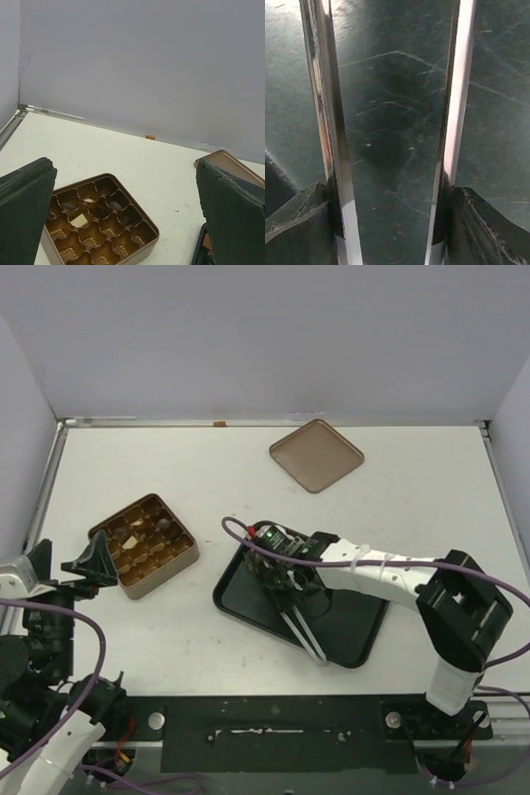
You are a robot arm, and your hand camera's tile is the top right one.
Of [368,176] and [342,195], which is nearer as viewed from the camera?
[342,195]

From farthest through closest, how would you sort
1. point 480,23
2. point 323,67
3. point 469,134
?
point 469,134 > point 480,23 > point 323,67

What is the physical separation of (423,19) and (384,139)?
0.049 meters

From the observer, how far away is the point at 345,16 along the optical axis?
0.493 feet

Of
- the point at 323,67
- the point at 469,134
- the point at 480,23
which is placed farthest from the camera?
the point at 469,134

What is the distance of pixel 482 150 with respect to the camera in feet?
0.564

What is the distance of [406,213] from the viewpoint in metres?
0.189

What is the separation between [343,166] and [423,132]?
1.90 inches

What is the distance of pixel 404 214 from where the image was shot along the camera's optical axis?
19.0cm

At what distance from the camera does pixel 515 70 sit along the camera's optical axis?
155mm

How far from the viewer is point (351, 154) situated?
0.579 feet

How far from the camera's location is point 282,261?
0.085 metres

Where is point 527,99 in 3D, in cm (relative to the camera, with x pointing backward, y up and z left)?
(-16.0, 1.2, -4.7)

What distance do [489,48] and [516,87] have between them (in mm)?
18

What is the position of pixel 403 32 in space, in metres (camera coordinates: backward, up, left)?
(-0.152, 0.034, -0.002)

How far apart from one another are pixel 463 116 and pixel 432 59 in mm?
25

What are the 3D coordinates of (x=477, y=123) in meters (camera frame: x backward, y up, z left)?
(-0.166, 0.003, -0.030)

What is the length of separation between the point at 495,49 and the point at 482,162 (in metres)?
0.046

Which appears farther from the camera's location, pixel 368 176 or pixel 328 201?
pixel 368 176

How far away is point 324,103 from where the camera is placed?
4.95 inches

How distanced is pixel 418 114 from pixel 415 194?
0.122 feet

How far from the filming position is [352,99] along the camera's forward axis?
6.49 inches
